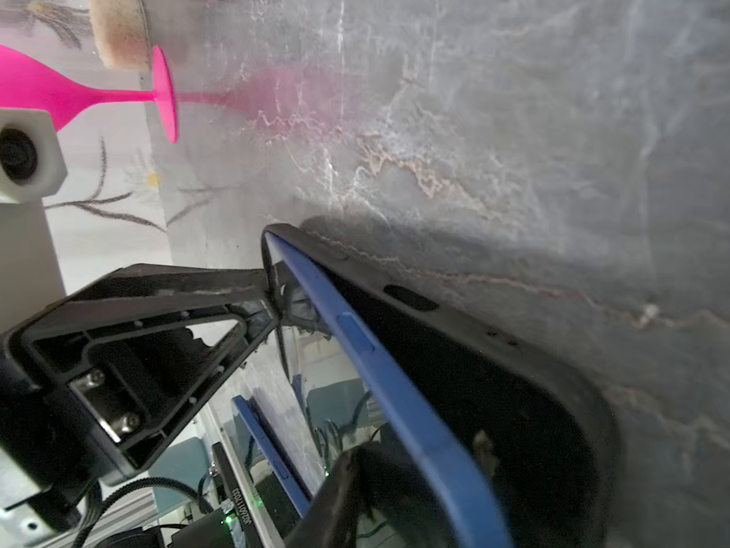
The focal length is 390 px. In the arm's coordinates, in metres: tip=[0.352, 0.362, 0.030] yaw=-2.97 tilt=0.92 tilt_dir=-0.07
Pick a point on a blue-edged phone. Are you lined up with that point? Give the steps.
Blue-edged phone: at (377, 394)
Spot straight below the gripper: (412, 474)
Offset right in the picture ≈ 0.005 m (measured in the arm's xy plane; from this camera angle, the point appears left of the landing spot)
Offset up in the picture ≈ 0.031 m
Picture right, in the arm's axes = (cos(yaw), sin(yaw)) = (cos(-2.97), sin(-2.97)) = (-0.985, -0.171)
Picture up, in the arm's axes = (-sin(yaw), cos(yaw)) = (0.171, -0.985)
Move = offset right * picture right + offset up * picture up = 0.005 * (-0.985, -0.171) + 0.031 * (0.171, -0.985) = (0.000, -0.031) m
Goal = tip + move = (0.352, 0.362) + (0.000, -0.031) = (0.352, 0.331) m
Distance to move = sqrt(0.000^2 + (-0.031)^2) = 0.031 m
Lined up (within 0.02 m)? 0.031 >= 0.02, so no
